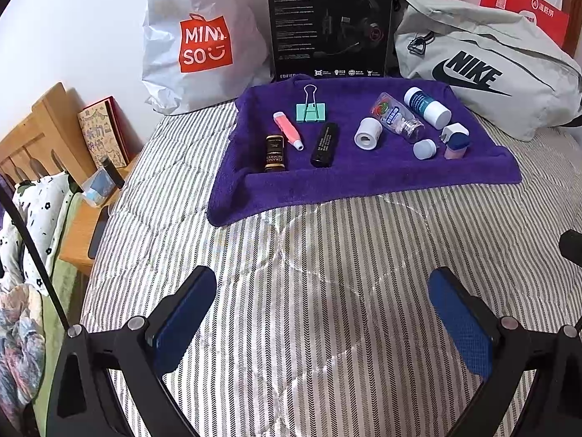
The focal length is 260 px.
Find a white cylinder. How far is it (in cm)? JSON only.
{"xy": [367, 132], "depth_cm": 29.9}
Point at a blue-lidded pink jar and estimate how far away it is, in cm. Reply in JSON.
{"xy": [457, 146], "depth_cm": 27.9}
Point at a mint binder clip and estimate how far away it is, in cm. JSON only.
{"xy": [311, 109], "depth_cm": 35.2}
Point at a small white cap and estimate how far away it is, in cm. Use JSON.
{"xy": [424, 148], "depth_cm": 29.2}
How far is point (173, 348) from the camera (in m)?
0.06
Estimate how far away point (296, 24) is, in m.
0.36
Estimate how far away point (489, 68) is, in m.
0.31
